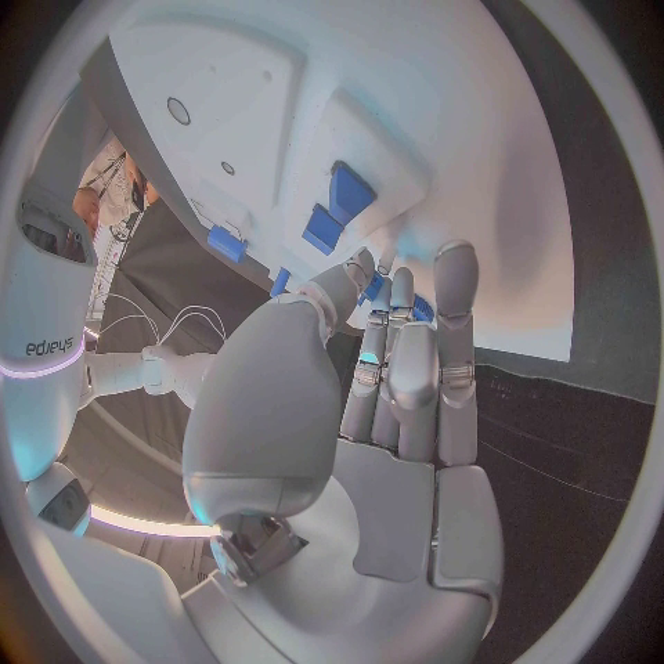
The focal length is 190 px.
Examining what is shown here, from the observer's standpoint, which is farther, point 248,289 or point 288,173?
point 248,289

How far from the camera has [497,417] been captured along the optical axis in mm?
412

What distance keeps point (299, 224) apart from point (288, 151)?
5.9cm

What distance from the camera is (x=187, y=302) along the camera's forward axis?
88.8 centimetres

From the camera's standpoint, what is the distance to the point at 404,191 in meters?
0.070

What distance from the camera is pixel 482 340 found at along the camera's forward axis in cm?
15.2

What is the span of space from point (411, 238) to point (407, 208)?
3.0cm

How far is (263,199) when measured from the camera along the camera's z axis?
0.430 ft

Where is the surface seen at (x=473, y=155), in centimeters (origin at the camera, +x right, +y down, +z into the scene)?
(5.2, -5.3, 4.7)

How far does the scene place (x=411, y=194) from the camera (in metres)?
0.069

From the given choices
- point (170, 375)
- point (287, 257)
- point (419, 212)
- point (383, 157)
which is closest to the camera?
point (383, 157)

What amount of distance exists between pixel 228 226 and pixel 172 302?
1.065 meters

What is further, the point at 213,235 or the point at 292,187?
the point at 213,235

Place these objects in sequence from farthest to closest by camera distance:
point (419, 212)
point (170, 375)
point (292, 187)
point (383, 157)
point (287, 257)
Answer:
1. point (170, 375)
2. point (287, 257)
3. point (292, 187)
4. point (419, 212)
5. point (383, 157)

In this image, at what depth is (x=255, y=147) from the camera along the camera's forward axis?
82 millimetres

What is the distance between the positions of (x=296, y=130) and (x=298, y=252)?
13.2cm

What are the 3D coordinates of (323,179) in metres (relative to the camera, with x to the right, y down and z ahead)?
(-0.006, -0.065, 0.086)

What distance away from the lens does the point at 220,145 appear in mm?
88

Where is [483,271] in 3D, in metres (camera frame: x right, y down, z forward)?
(0.089, -0.029, 0.089)

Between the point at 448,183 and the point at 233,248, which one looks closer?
the point at 448,183

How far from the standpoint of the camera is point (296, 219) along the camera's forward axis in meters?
0.137

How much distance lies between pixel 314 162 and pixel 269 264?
250mm

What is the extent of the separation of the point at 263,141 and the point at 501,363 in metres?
0.272
